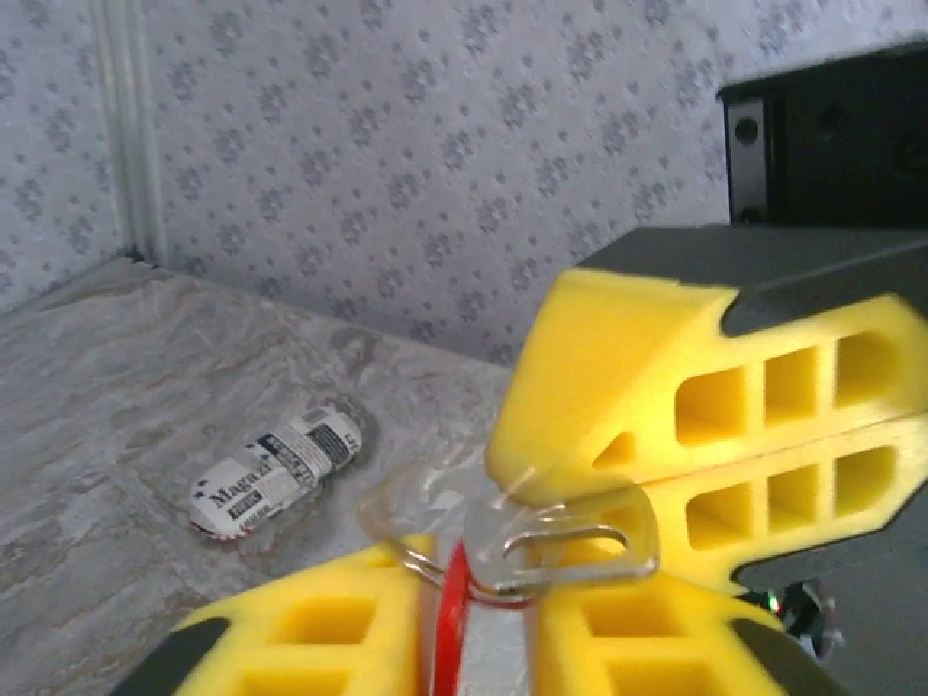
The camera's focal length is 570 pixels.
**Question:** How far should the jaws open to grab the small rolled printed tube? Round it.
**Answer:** ~0.06 m

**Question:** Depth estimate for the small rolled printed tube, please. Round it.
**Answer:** ~0.47 m

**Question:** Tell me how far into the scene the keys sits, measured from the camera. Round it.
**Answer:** ~0.07 m

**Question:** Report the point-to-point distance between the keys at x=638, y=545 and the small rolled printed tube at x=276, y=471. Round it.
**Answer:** ~0.44 m

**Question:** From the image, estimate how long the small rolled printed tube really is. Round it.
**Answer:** ~0.16 m

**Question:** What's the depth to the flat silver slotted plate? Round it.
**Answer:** ~0.08 m

